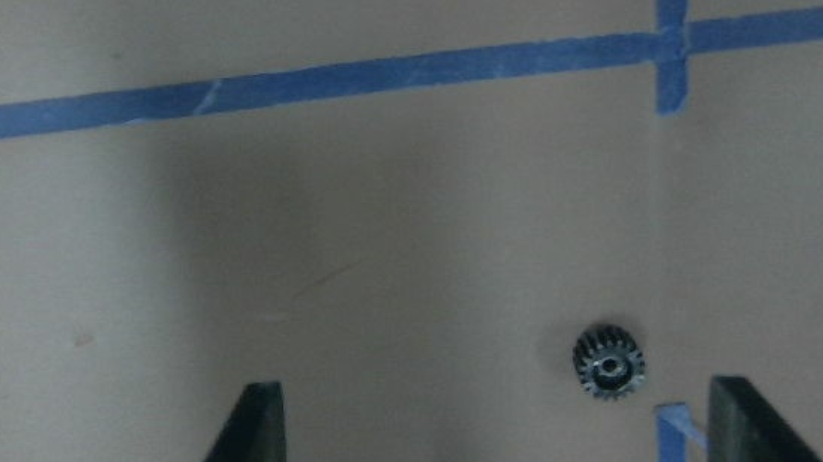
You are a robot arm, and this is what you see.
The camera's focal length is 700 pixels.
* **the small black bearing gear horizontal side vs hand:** right
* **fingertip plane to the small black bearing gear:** 66 mm
